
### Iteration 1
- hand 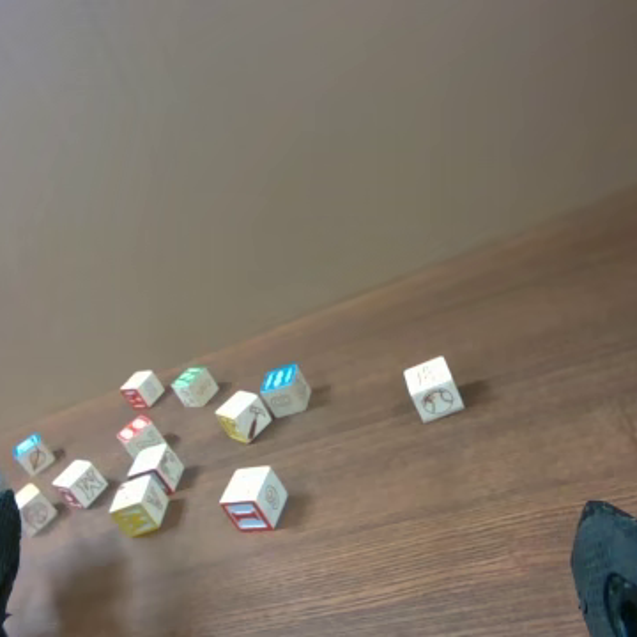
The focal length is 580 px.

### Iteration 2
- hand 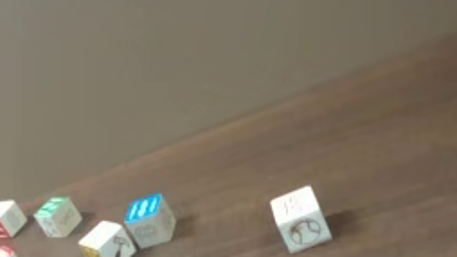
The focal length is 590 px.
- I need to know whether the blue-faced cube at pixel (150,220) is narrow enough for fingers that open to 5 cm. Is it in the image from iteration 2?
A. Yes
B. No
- A
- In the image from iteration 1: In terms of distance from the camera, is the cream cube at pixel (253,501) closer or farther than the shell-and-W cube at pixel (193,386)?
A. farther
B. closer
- B
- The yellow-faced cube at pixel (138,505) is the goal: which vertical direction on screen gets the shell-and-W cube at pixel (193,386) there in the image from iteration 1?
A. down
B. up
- A
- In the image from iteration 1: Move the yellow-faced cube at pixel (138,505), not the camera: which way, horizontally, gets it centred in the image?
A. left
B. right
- B
